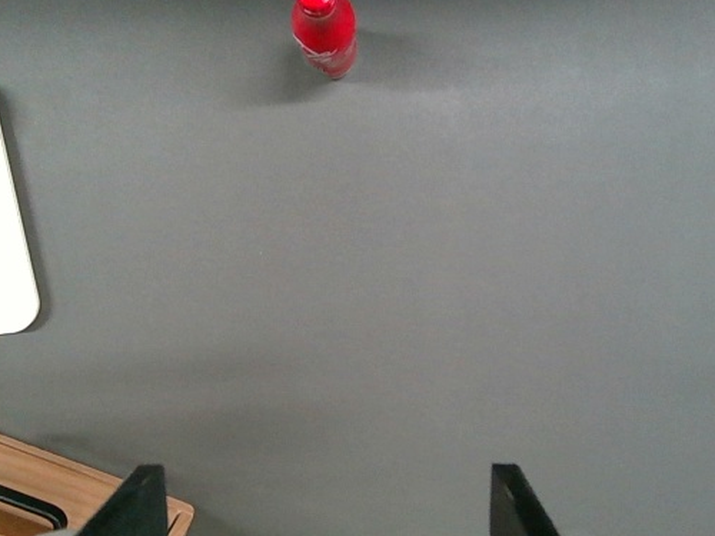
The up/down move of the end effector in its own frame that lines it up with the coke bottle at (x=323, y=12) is 215 millimetres up.
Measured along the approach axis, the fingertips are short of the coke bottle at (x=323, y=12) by 261 millimetres.
